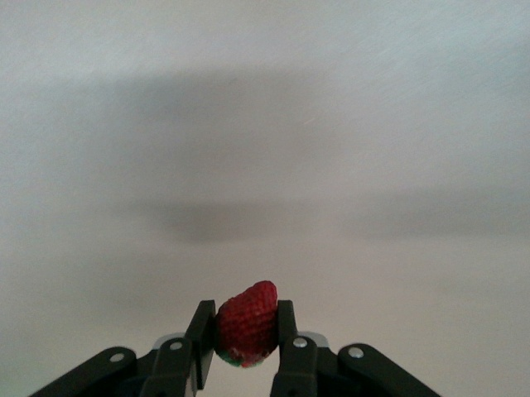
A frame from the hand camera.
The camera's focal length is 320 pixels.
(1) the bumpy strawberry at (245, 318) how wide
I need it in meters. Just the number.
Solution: 0.026
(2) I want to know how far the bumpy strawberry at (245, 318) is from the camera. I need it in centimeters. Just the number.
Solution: 13.4
